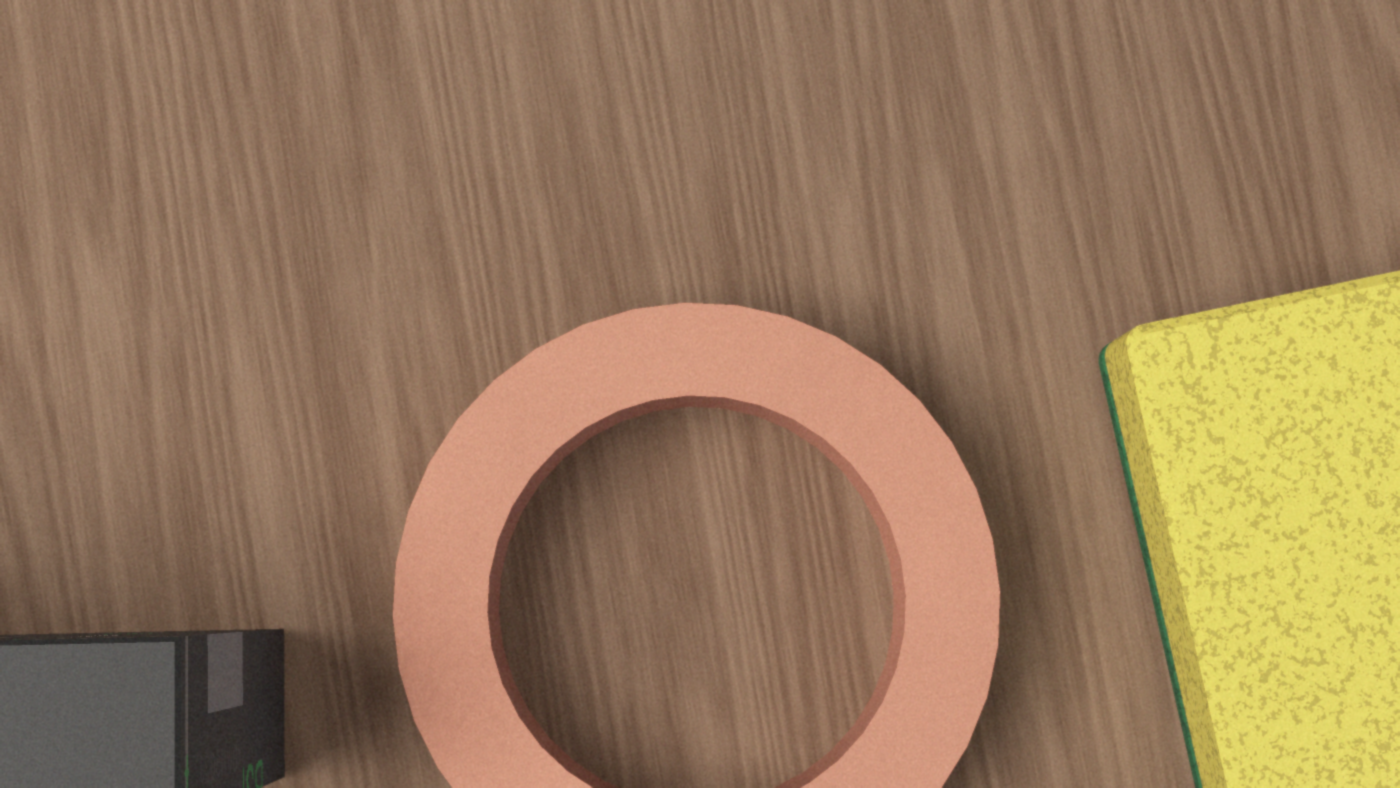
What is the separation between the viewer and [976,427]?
424mm

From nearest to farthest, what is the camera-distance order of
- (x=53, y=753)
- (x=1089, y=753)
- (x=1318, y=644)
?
(x=53, y=753), (x=1318, y=644), (x=1089, y=753)

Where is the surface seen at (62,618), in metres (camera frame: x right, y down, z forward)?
(-0.122, 0.043, 0.420)

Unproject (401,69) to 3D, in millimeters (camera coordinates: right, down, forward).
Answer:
(-59, -64, 430)

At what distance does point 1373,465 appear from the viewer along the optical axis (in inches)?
15.46

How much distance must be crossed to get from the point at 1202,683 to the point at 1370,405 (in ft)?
0.19

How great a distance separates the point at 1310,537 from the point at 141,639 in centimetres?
20.3

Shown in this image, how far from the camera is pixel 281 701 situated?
41.5cm

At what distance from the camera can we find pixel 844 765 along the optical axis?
0.39 meters

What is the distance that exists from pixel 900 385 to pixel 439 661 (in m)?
0.10

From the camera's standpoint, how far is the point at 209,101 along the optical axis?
42.9 centimetres

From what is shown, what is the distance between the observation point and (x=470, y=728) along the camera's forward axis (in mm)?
394

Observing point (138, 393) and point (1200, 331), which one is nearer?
point (1200, 331)

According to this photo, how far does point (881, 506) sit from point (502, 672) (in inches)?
2.99

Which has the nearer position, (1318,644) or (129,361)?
(1318,644)

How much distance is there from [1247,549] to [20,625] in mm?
231

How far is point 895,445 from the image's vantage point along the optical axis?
0.40 metres

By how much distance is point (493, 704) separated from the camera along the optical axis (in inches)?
15.55

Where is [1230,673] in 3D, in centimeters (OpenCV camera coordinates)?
(9.4, 5.0, 38.9)

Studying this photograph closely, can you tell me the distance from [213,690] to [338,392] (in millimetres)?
84

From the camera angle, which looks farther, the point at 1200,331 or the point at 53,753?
the point at 1200,331

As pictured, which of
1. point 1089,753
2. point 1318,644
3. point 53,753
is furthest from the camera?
point 1089,753

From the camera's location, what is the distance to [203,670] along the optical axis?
34.9cm
